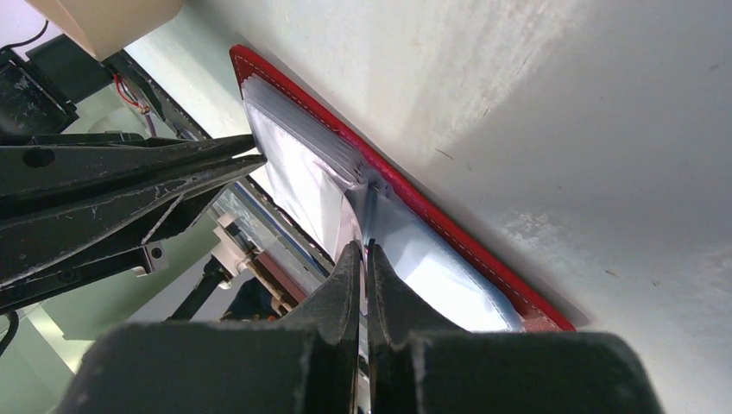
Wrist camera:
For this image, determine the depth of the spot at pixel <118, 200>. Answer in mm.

about 149 mm

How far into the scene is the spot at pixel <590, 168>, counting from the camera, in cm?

about 7.1 cm

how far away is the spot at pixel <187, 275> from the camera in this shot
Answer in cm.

about 209.2 cm

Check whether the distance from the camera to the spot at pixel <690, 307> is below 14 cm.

yes

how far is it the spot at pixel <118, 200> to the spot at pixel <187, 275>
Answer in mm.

about 2186 mm

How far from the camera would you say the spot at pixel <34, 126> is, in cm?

about 38.0 cm

